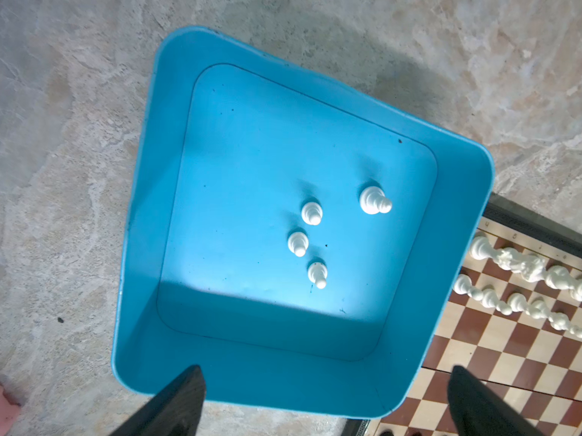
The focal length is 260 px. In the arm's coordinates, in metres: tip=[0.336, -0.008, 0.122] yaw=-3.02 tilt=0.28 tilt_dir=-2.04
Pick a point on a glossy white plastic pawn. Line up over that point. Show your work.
Glossy white plastic pawn: pixel (316, 270)
Where the gripper would land: (301, 266)
Gap right in the picture ≈ 0.011 m
Gap up in the picture ≈ -0.001 m
Picture right, in the arm's axes = (cos(yaw), sin(yaw)) = (cos(-3.02), sin(-3.02)) = (-0.993, -0.121)
Picture up, in the arm's axes = (-sin(yaw), cos(yaw)) = (0.121, -0.993)
Move = gap right * picture right + gap up * picture up = 0.011 * (-0.993, -0.121) + (-0.001) * (0.121, -0.993) = (-0.011, 0.000) m
Target = tip + move = (0.336, -0.008) + (-0.011, 0.000) = (0.325, -0.008) m
Length of the move = sqrt((-0.011)^2 + 0.000^2) = 0.011 m
Lined up before the move (within 0.02 m)? 0.011 < 0.02, so yes
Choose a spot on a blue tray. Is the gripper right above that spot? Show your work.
Blue tray: pixel (261, 137)
Where the gripper would land: (301, 266)
Gap right in the picture ≈ -0.025 m
Gap up in the picture ≈ 0.089 m
Picture right, in the arm's axes = (cos(yaw), sin(yaw)) = (cos(-3.02), sin(-3.02)) = (-0.993, -0.121)
Picture up, in the arm's axes = (-sin(yaw), cos(yaw)) = (0.121, -0.993)
Move = gap right * picture right + gap up * picture up = -0.025 * (-0.993, -0.121) + 0.089 * (0.121, -0.993) = (0.036, -0.085) m
Target = tip + move = (0.336, -0.008) + (0.036, -0.085) = (0.372, -0.093) m
Length of the move = sqrt(0.036^2 + (-0.085)^2) = 0.092 m
Lined up (within 0.02 m)? 0.092 >= 0.02, so no
